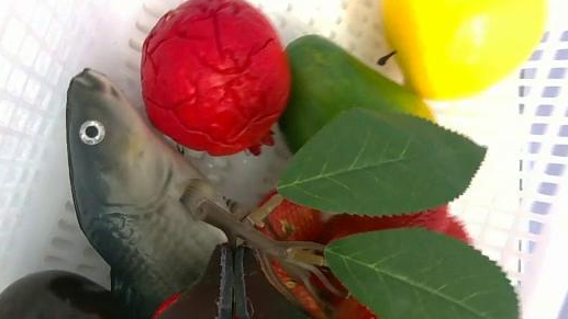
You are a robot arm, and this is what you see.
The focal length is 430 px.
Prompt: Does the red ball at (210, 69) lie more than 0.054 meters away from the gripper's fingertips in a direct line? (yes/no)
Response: yes

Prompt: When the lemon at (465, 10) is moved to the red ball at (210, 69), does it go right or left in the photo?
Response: left

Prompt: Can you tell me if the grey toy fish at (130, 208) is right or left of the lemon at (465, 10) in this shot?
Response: left

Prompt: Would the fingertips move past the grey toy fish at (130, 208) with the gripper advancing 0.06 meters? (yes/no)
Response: yes

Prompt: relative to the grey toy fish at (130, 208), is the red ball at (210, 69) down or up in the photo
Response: up

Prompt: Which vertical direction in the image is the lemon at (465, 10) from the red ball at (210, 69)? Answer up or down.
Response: up

